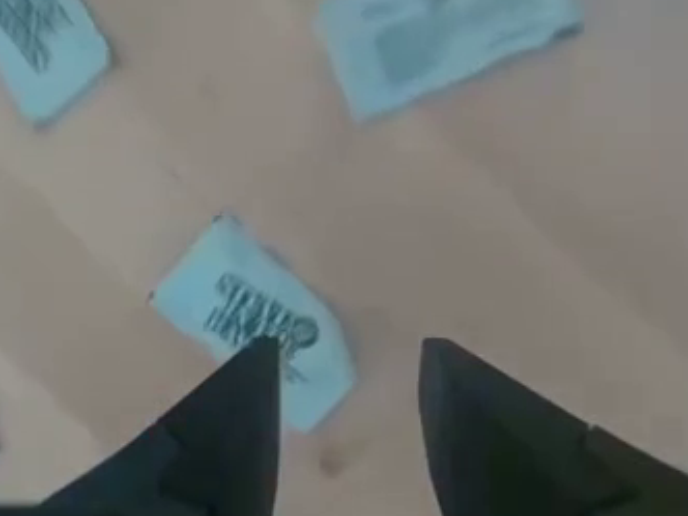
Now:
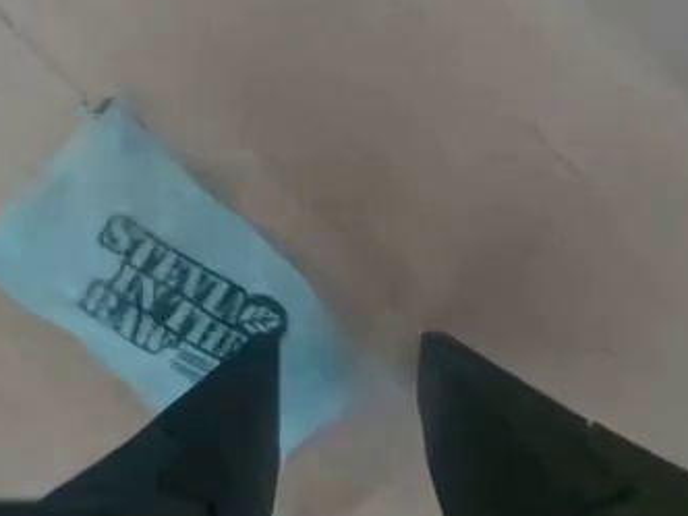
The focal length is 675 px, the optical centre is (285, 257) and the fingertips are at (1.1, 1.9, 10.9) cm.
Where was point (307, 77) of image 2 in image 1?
[329, 204]
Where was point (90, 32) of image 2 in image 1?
[216, 180]
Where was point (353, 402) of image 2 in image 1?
[361, 383]
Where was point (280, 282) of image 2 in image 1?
[316, 311]
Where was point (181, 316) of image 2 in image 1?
[260, 329]
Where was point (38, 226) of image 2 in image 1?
[183, 281]
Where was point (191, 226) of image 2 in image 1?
[267, 280]
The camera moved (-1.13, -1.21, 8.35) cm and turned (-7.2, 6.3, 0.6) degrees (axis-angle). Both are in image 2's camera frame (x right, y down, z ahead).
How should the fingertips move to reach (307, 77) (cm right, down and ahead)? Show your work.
Same point in image 1: (329, 204)
Lens distortion: small
With the camera's turn undone = (329, 204) rotated by (7.2, -6.3, -0.6) degrees = (254, 117)
Disparity in x = 254 - 307 = -53 px
Pixels from centre = 254 - 285 = -31 px
Depth = (focal length * move right - pixels from centre * move ahead) / disparity = (675 * (-1.13) - (-31) * 8.35) / (-53) = (-762.75 - (-258.85)) / (-53) = -503.9 / (-53) = 9.5 cm
Right of the camera = (x - centre x) * depth / focal length = (307 - 285) * 9.5 / 675 = 0.3 cm
Down from the camera = (y - centre y) * depth / focal length = (77 - 257) * 9.5 / 675 = -2.5 cm
From the fingertips = (right, down, depth) - fingertips = (0.3, -2.5, 9.5) - (1.1, 1.9, 10.9) = (-0.8, -4.4, -1.4) cm
If I closed now, would that point be between the fingertips? no
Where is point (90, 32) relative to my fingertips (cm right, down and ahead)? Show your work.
Same point in image 1: (216, 180)
Lens distortion: small
With the camera's turn undone = (216, 180) rotated by (7.2, -6.3, -0.6) degrees = (136, 91)
Disparity in y = 91 - 32 = 59 px
Pixels from centre = 91 - 257 = -166 px
Depth = (focal length * move down - pixels from centre * move ahead) / disparity = (675 * (-1.21) - (-166) * 8.35) / 59 = (-816.75 - (-1386.1)) / 59 = 569.35 / 59 = 9.7 cm
Right of the camera = (x - centre x) * depth / focal length = (90 - 285) * 9.7 / 675 = -2.8 cm
Down from the camera = (y - centre y) * depth / focal length = (32 - 257) * 9.7 / 675 = -3.2 cm
From the fingertips = (right, down, depth) - fingertips = (-2.8, -3.2, 9.7) - (1.1, 1.9, 10.9) = (-3.9, -5.1, -1.2) cm
If I closed now, would that point be between the fingertips? no
